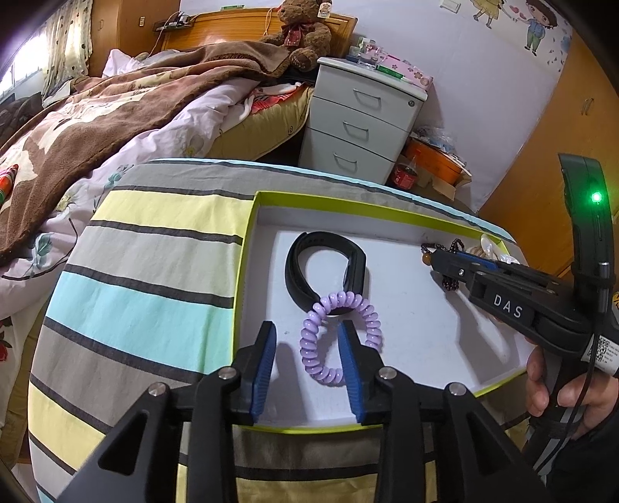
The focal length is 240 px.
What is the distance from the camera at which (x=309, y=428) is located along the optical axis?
87mm

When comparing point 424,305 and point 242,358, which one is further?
point 424,305

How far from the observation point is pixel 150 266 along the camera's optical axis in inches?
5.83

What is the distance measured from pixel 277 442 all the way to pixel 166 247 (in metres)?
0.154

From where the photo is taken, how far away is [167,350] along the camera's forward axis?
0.393ft

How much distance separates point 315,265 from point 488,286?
0.118 metres

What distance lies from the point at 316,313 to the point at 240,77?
30.04 inches

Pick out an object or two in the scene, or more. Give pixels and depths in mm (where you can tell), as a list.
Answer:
- lime-rimmed white tray (387,211): 184 mm
- lilac coiled hair tie (309,336)
- black band (325,271)

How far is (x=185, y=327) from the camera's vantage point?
0.430ft

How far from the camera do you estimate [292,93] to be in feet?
2.341

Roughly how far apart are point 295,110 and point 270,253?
797 mm

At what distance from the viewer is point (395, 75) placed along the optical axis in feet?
2.330

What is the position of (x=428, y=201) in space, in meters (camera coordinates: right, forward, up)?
(0.158, 0.270, 0.085)

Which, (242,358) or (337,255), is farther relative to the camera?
(337,255)

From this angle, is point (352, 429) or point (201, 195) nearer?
point (352, 429)

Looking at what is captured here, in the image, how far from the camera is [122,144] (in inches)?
12.23

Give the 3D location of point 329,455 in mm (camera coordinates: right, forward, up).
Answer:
(14, 104, -109)

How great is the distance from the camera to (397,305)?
0.556 feet
